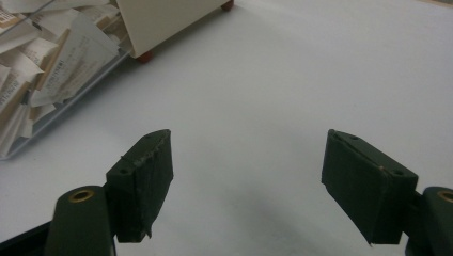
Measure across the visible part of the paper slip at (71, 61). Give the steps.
Physical size: about 6.5 cm
Endpoints: (31, 104), (101, 31)
Apparent size = sqrt((101 - 31)^2 + (104 - 31)^2) = 101 px
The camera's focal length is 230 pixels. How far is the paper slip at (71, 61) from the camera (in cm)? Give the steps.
Distance from the camera = focal length * physical size / apparent size = 230 * 6.5 / 101 = 14.8 cm
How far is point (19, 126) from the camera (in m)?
0.15
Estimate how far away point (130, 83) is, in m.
0.20
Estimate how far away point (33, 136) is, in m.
0.16
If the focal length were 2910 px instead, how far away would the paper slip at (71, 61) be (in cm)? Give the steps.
Distance from the camera = focal length * physical size / apparent size = 2910 * 6.5 / 101 = 187.3 cm
